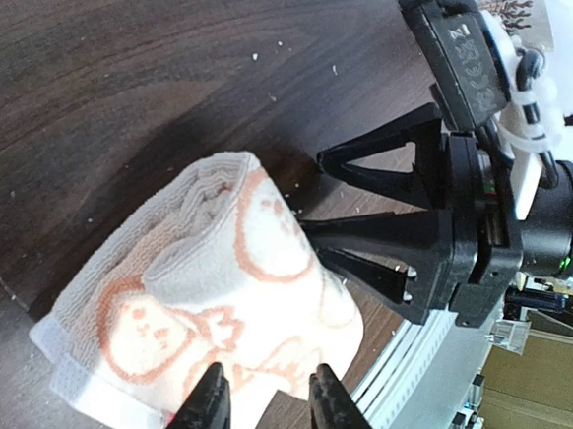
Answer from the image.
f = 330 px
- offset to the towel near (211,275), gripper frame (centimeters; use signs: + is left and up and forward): [2.1, 1.5, 3.3]
